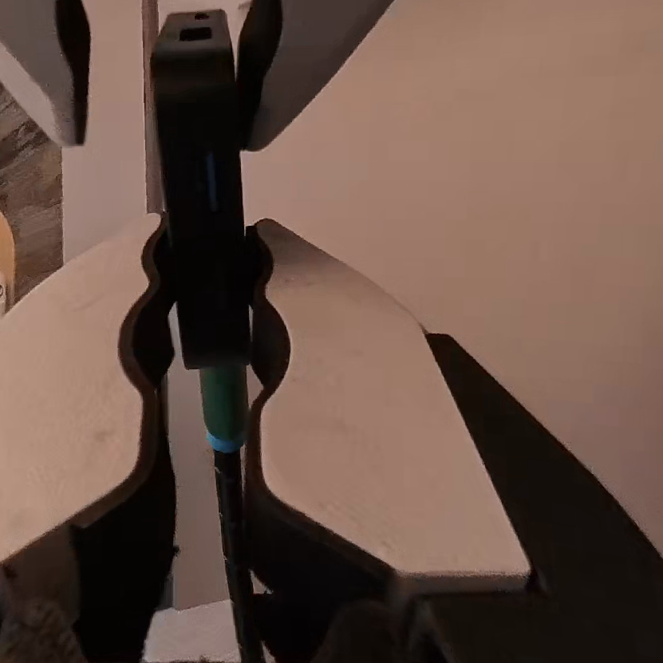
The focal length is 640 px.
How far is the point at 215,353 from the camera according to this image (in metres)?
0.119

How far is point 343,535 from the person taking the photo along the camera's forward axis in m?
0.071

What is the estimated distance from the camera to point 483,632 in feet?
0.216

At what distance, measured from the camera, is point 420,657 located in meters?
0.068

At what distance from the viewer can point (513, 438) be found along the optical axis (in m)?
0.085

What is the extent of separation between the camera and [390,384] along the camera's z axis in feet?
0.294

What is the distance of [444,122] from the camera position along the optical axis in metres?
0.336

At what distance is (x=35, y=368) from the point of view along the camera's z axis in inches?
3.28
